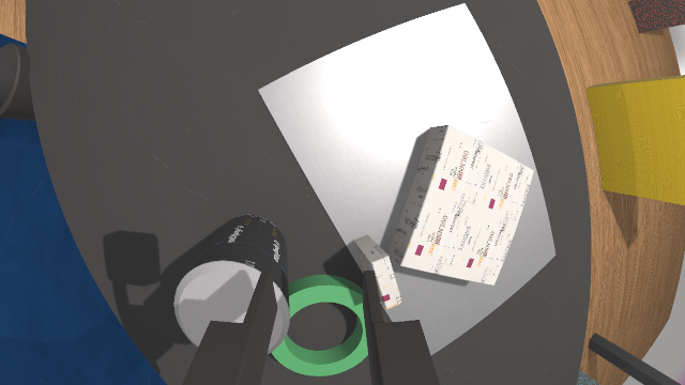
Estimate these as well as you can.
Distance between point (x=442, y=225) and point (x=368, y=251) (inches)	2.8
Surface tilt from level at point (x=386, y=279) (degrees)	0
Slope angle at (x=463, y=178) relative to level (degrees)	0
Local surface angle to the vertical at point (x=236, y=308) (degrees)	90
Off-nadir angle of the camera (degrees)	13
